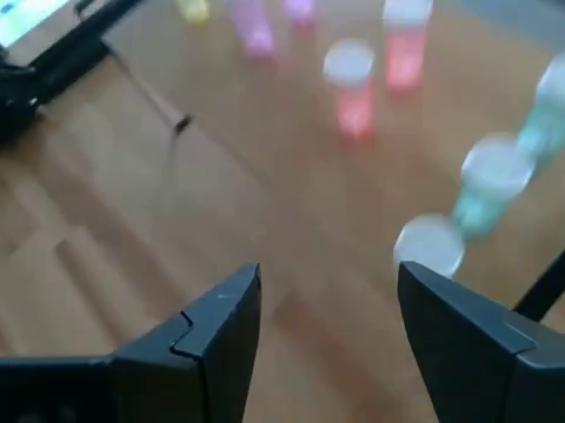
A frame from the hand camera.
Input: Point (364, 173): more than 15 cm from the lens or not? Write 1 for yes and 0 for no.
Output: 1
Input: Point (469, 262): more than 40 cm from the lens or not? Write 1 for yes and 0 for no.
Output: 0
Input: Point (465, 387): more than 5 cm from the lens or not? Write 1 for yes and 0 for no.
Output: 1
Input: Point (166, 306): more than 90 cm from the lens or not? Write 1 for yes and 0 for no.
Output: 0
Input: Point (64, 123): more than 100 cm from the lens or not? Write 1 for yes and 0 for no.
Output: 0
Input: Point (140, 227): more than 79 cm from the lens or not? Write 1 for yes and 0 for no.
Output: 0
